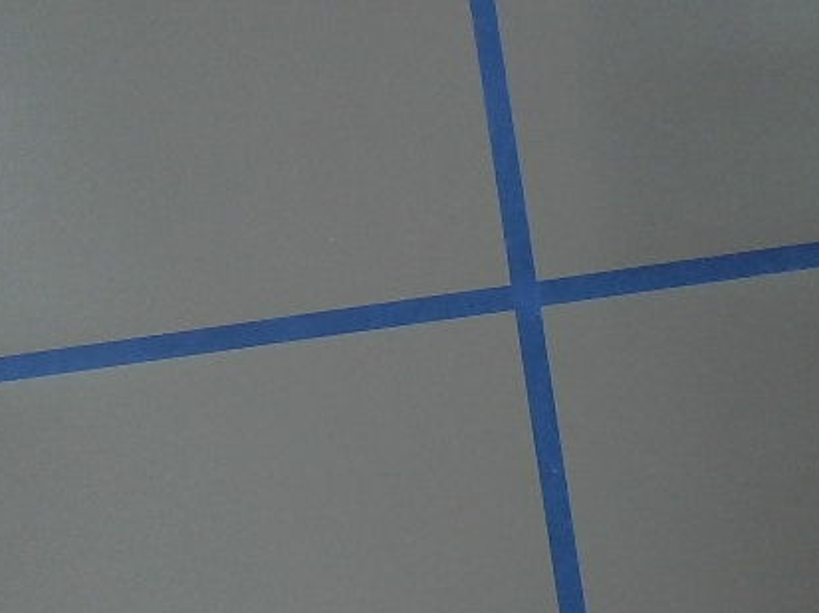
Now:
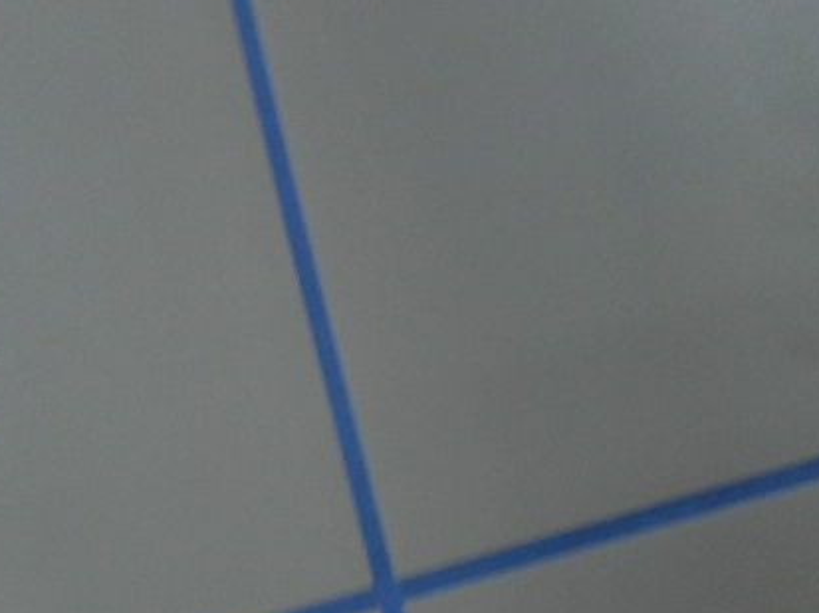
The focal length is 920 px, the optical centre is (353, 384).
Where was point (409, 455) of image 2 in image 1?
[572, 147]
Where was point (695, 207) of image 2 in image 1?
out of view
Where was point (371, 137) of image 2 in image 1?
out of view
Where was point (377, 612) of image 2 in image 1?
[509, 318]
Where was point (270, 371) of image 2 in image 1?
[422, 30]
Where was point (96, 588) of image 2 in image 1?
[191, 250]
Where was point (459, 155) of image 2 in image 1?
out of view
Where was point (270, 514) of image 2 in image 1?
[401, 194]
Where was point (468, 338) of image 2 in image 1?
[662, 21]
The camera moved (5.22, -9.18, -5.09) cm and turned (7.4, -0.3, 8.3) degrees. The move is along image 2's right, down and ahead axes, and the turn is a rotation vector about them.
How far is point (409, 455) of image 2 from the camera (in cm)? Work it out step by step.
Same point in image 1: (572, 147)
Lens distortion: small
With the camera's turn undone = (572, 147) rotated by (-7.4, 0.3, -8.3) degrees = (544, 241)
Parallax in y = 241 − 455 = -214 px
Pixels from centre = 241 − 384 = -143 px
Depth = (focal length × move down − pixels from centre × move ahead) ÷ parallax = (920 × (-9.18) − (-143) × (-5.09)) ÷ (-214) = (-8445.6 − 727.87) ÷ (-214) = -9173.47 ÷ (-214) = 42.9 cm
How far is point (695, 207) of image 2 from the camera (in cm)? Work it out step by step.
Same point in image 1: out of view, so can't triangulate
Estimated depth ≈ 43.8 cm
